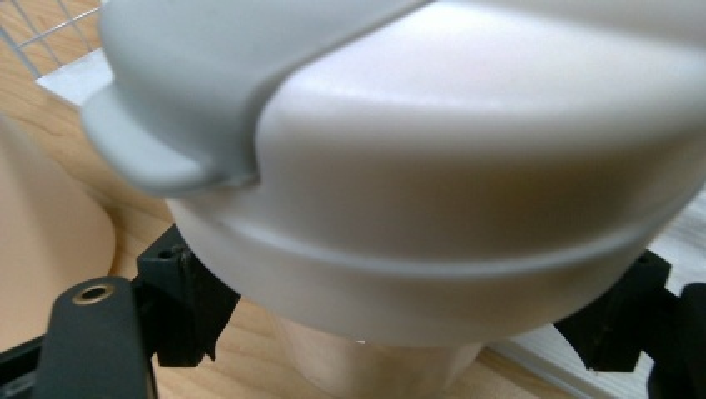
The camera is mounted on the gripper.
hey which is further back, pixel x=169, y=298 or pixel x=507, y=364 -> Pixel x=507, y=364.
Which is nearest the camera out of pixel x=535, y=361 and pixel x=242, y=306? -> Pixel x=535, y=361.
Could you estimate how far pixel x=64, y=263 is from the camera, in centimeters? A rough figure will do. Write numbers in words. -> Fifteen centimetres.
